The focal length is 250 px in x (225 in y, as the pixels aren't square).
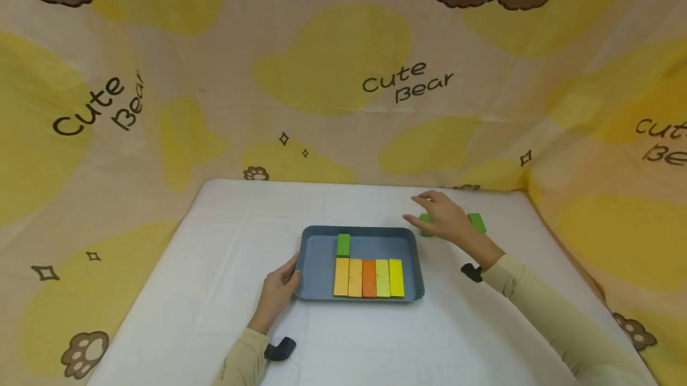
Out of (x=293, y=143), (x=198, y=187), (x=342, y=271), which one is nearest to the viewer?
(x=342, y=271)

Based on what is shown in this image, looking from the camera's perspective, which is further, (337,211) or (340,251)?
(337,211)

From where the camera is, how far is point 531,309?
1.229 ft

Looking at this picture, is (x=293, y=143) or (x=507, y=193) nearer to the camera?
(x=293, y=143)

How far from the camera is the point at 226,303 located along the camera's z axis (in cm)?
53.5

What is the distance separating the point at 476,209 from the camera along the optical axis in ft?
2.310

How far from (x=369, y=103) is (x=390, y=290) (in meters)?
0.455

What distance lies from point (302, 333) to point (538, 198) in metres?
0.717

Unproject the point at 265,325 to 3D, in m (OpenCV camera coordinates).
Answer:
(-0.148, 0.267, 0.458)

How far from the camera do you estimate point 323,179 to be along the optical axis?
75.6 cm

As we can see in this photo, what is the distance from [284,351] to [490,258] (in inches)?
15.97

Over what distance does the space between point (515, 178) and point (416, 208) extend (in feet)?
0.955

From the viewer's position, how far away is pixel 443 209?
485mm

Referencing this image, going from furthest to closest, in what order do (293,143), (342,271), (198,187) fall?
(198,187), (293,143), (342,271)

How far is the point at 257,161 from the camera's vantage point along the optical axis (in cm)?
71.7

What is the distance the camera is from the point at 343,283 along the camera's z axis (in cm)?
54.9

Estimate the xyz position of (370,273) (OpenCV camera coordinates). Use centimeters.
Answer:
(5.1, 20.0, 56.3)

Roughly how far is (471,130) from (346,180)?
357mm

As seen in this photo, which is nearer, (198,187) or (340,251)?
(340,251)

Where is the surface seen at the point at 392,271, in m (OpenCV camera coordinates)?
(0.102, 0.198, 0.571)

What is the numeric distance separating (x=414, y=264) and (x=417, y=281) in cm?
4.3

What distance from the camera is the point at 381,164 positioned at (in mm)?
702

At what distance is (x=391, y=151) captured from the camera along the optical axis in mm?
669
